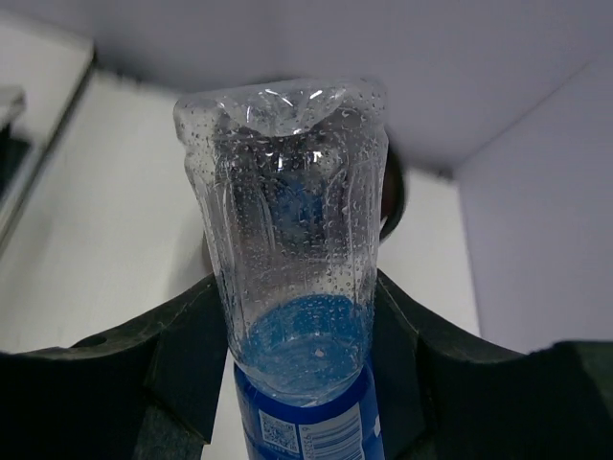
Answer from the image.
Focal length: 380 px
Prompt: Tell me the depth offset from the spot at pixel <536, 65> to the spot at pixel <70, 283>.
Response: -4.3 in.

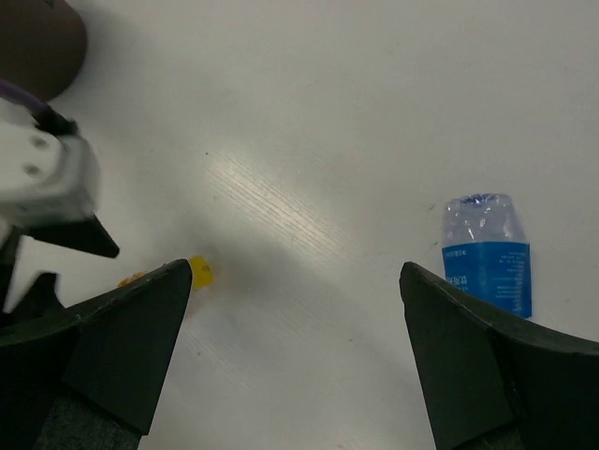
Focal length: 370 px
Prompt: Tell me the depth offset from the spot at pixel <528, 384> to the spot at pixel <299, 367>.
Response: 11.8 in.

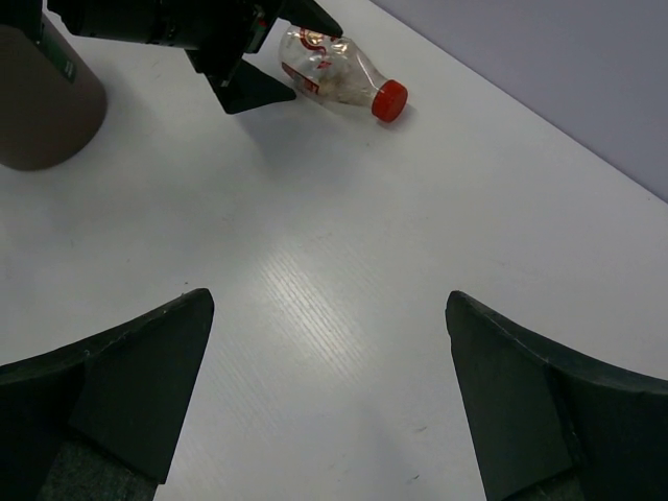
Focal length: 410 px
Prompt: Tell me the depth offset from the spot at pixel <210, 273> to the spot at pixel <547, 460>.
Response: -13.1 in.

